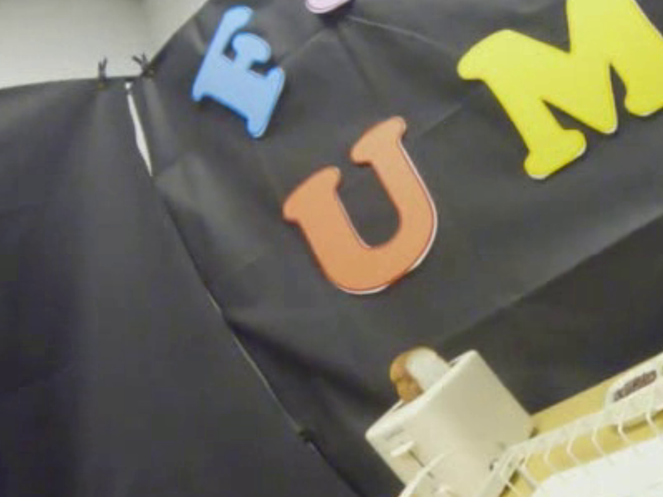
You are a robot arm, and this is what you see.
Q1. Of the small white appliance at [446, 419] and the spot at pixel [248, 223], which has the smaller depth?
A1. I'd say the small white appliance at [446, 419].

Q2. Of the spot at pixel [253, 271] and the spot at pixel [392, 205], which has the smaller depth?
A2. I'd say the spot at pixel [392, 205].

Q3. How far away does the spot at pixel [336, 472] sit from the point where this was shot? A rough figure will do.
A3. Around 42 inches.

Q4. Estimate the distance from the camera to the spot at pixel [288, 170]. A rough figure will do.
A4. Depth: 44 inches.

